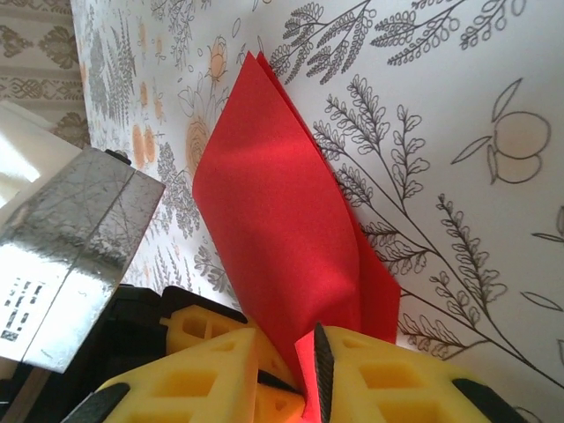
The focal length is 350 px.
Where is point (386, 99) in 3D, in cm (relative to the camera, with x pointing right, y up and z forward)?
(2.6, 2.8, 8.7)

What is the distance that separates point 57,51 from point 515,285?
742 mm

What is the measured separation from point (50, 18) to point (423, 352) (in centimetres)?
75.0

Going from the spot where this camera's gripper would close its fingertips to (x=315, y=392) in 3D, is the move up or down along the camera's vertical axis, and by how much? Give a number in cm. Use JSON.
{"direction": "down", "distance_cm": 3.3}

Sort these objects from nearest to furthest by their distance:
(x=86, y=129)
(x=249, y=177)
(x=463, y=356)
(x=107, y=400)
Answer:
(x=107, y=400) → (x=463, y=356) → (x=249, y=177) → (x=86, y=129)

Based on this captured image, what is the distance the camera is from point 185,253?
241 millimetres

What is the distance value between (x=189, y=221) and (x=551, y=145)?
199 millimetres

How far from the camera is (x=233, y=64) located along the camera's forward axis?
0.15 m

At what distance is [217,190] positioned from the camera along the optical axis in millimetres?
167

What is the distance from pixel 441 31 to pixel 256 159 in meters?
0.08

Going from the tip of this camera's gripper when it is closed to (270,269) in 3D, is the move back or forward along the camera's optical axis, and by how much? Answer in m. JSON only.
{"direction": "forward", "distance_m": 0.047}

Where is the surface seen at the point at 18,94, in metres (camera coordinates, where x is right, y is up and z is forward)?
(-0.444, 0.194, 0.566)

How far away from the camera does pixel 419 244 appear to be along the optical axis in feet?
0.28

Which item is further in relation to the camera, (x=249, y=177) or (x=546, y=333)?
(x=249, y=177)

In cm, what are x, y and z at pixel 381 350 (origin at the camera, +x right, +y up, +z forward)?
(2.1, -3.0, 7.4)

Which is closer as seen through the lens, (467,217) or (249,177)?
(467,217)

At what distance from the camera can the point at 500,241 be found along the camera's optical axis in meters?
0.07

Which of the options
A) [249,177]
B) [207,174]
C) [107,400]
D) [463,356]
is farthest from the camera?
[207,174]

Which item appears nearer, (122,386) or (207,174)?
(122,386)

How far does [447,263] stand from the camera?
3.13 inches

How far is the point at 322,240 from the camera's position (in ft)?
0.37

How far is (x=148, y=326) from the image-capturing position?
123 mm

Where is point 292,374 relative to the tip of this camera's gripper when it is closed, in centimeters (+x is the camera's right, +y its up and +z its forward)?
(0.2, -3.2, 5.0)

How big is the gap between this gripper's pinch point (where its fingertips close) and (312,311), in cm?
3.2

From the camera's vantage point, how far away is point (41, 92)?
583mm

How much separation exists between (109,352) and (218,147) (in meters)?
0.09

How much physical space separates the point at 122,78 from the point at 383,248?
0.33m
